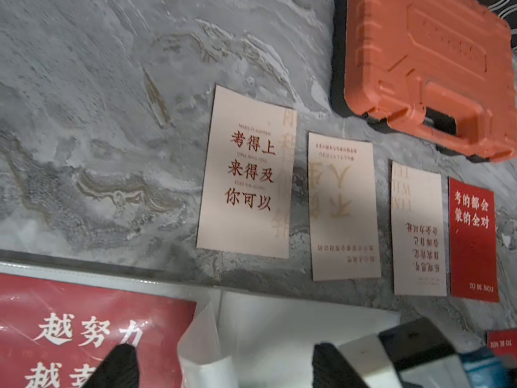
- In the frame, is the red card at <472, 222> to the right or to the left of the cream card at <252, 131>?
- Right.
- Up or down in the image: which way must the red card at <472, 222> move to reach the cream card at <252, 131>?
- Up.
